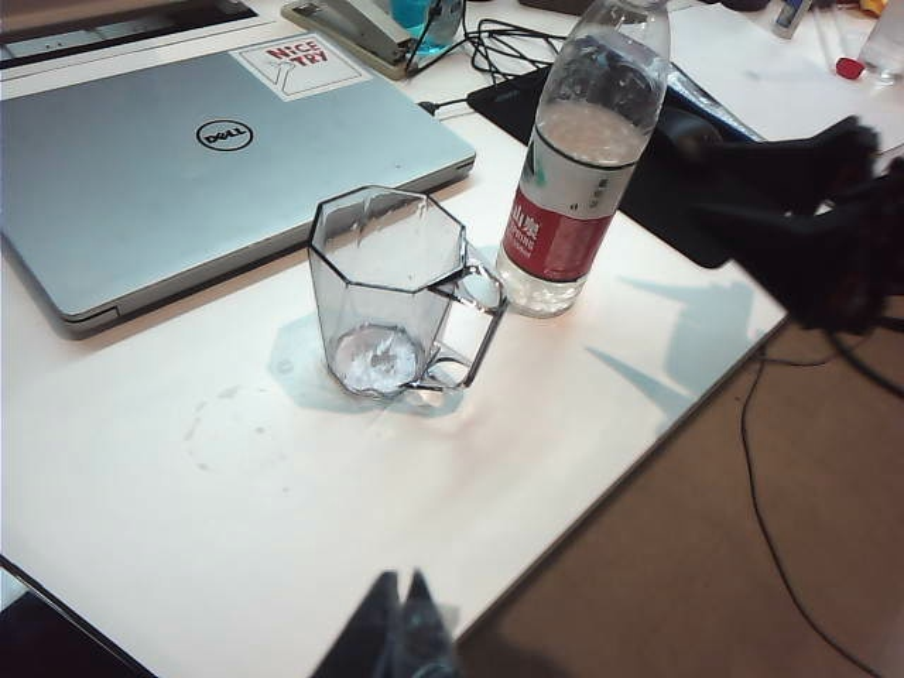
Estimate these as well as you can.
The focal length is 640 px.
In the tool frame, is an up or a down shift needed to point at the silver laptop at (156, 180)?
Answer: Down
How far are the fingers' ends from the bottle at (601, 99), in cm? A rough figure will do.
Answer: 30 centimetres
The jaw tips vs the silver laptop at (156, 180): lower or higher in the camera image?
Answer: Lower
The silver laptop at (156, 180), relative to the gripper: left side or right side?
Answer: Left
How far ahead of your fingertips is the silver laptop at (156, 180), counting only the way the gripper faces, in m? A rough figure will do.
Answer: 0.37 metres
